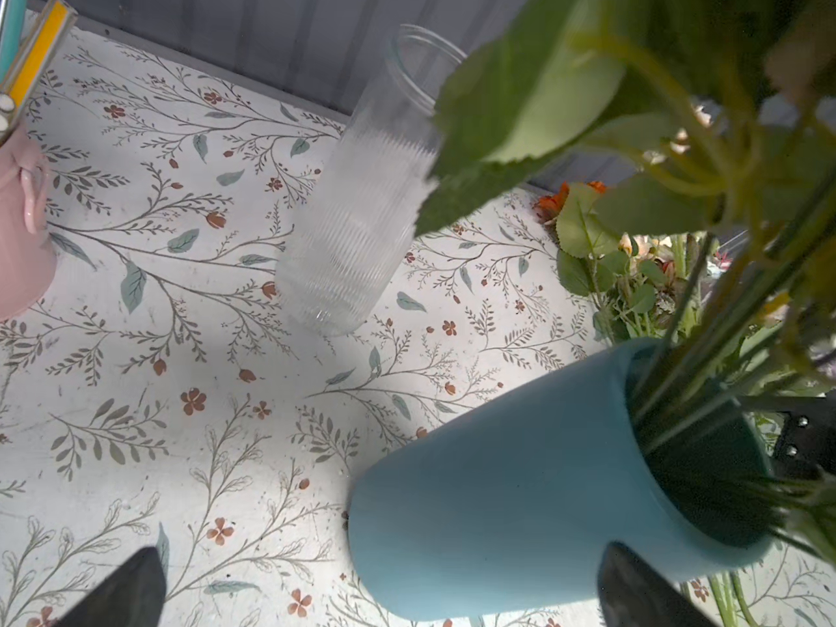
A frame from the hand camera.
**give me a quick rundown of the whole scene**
A blue-teal vase holding artificial-looking stems and leaves sits on a white surface with a floral print, with a clear ribbed glass vase behind it. Part of a pink container with stick-like items in it shows at the left edge, and more flowers and greenery lie at the right. A grey panel with vertical lines runs along the back.

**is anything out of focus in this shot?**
Yes, the leaves and stems closest to the camera at the upper right are blurry.

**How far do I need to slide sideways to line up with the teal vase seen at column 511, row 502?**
It's 5.2 centimetres to the right.

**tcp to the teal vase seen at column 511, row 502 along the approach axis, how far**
The teal vase seen at column 511, row 502: 5.8 centimetres.

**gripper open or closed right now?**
It looks open, with the two dark blurry tips at the bottom edge spread well apart.

